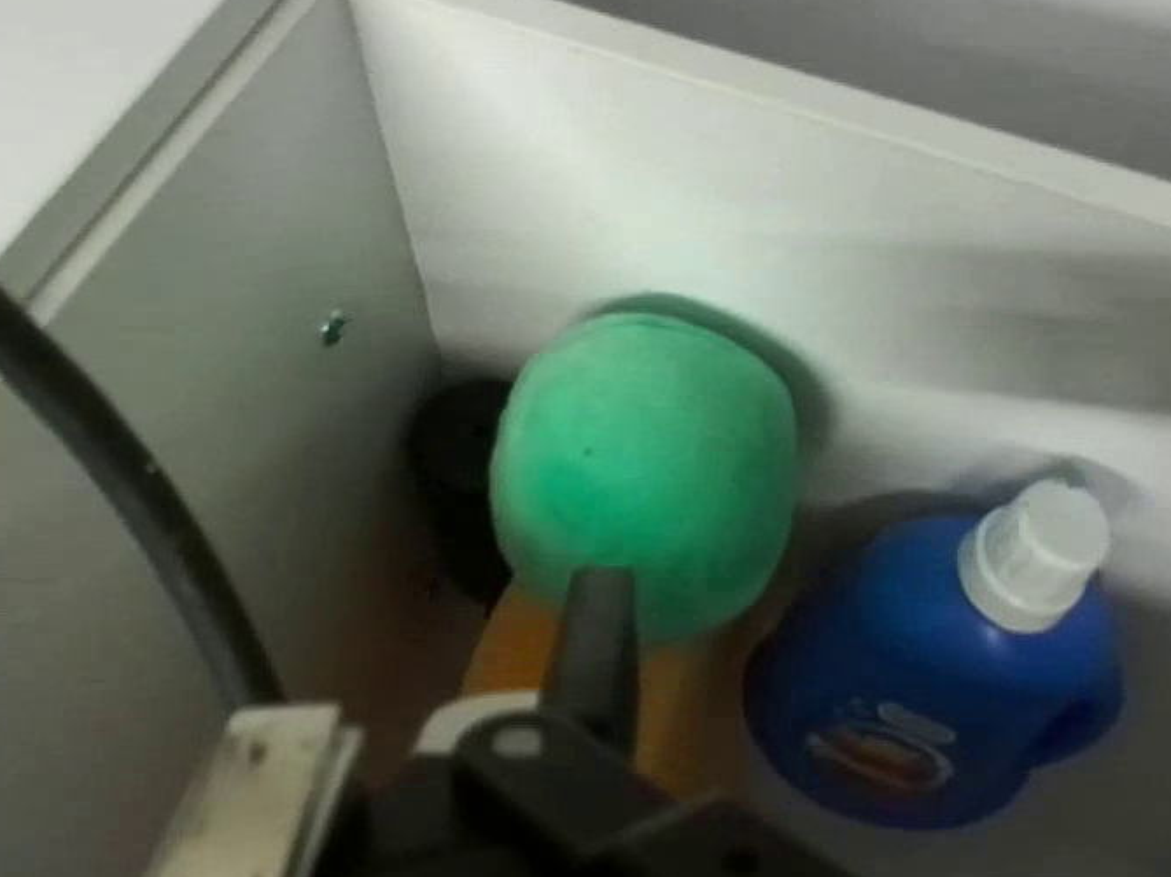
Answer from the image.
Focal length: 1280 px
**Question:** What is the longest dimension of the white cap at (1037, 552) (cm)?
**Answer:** It's about 3.4 cm long.

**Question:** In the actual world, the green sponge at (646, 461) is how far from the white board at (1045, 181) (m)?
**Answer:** Approximately 0.086 m.

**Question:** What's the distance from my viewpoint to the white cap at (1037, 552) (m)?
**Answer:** Depth: 0.242 m.

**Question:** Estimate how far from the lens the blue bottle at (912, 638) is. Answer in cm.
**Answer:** It's about 27.1 cm away.

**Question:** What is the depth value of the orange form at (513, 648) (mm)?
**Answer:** 279 mm, roughly.

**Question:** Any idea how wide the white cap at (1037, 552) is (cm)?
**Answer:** Something like 2.4 cm.

